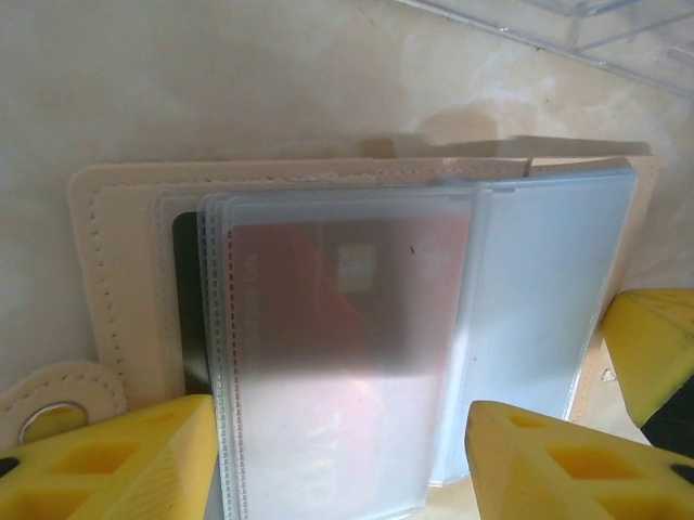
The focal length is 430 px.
> Would you say the red card at pixel (347, 314) or point (598, 117) is farther from the camera? Tell me briefly.
Point (598, 117) is more distant.
> how far away is the black card at pixel (187, 303) from the camera in this shot
(Unit: mm) Tell me briefly.
88 mm.
> What's the depth of point (92, 168) in this frame (mm)? Tell me briefly.
Close to 76 mm.
> How far is it from the card holder at pixel (119, 270) over to the black card at pixel (187, 303) (mm)? Tell me briefly.
The distance is about 14 mm.
> The card holder at pixel (119, 270) — depth (mm)? Tell me briefly.
Estimated at 83 mm.
